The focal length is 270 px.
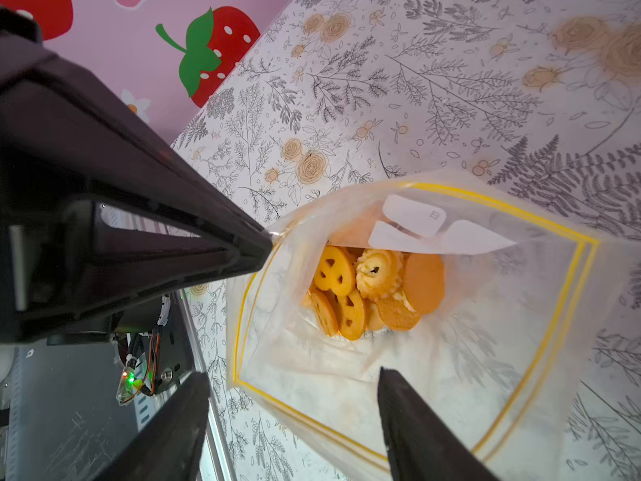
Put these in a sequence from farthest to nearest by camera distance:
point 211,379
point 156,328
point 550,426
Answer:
point 156,328, point 211,379, point 550,426

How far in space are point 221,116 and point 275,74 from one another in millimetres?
105

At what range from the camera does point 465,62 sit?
10.60 inches

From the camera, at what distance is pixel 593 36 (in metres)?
0.232

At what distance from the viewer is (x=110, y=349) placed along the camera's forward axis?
38.8cm

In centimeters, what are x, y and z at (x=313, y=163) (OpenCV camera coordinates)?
(-1.0, -8.5, 31.6)

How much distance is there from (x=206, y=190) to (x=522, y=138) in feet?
0.847

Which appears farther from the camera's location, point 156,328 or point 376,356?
point 156,328

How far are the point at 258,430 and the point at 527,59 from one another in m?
0.401

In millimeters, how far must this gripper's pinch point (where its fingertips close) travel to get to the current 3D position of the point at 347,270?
126

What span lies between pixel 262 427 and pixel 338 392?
0.298ft

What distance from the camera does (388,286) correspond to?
0.201 meters

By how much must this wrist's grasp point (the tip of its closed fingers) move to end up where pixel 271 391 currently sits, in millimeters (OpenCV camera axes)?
(-42, 95, 178)

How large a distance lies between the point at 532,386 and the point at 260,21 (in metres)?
0.575

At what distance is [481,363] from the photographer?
21.3 cm

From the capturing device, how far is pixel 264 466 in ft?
0.850

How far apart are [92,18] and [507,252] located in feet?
1.831

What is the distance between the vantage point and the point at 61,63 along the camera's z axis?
59 millimetres

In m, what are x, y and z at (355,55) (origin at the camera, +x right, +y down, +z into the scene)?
(0.040, -0.207, 0.325)

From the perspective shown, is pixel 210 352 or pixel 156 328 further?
pixel 156 328

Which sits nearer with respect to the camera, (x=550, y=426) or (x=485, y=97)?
(x=550, y=426)

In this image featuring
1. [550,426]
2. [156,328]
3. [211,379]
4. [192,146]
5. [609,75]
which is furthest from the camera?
[192,146]

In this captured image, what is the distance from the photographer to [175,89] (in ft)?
1.506

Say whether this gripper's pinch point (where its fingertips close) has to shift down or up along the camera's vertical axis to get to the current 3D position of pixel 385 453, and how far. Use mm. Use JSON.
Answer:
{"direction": "down", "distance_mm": 108}

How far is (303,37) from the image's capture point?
372 millimetres

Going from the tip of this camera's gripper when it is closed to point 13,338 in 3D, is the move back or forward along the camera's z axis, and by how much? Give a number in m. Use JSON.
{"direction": "back", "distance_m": 0.028}

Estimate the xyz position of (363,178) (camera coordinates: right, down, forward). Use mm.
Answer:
(43, -60, 286)
